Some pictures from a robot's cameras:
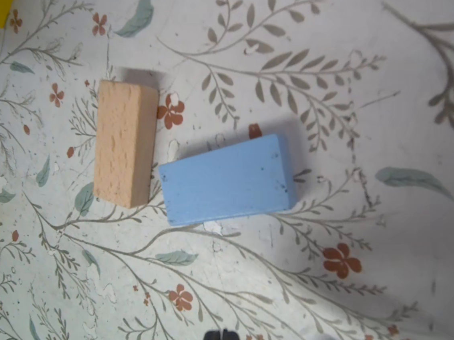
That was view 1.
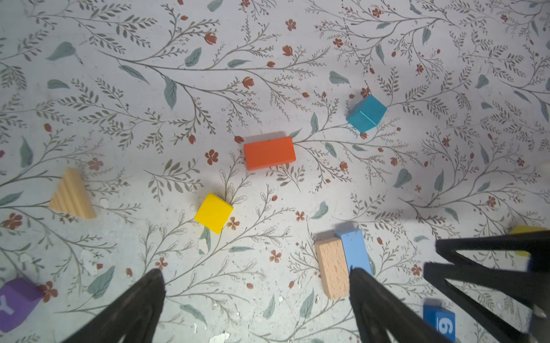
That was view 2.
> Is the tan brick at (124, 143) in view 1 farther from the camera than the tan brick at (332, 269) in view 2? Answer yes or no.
no
